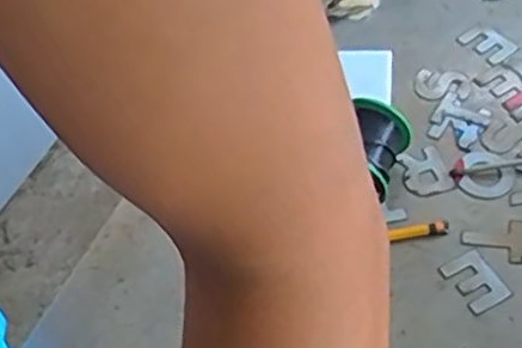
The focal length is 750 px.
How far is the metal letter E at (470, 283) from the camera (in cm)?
62.3
